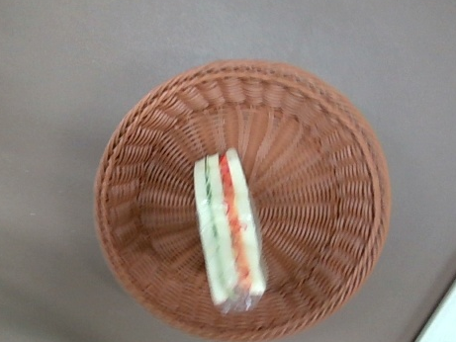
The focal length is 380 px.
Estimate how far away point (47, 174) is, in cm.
44.7
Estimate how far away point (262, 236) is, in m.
0.432
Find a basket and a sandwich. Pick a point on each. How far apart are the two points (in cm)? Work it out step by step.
Basket: pixel (154, 274), depth ≈ 44.9 cm
Sandwich: pixel (229, 227), depth ≈ 35.4 cm
Gap across the image ≈ 9.4 cm
Depth gap = 44.9 - 35.4 = 9.5 cm
Straight-line distance = √(gap across the image² + depth gap²) = √(9.4² + 9.5²) = 13.4 cm
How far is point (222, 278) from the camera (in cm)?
33.8
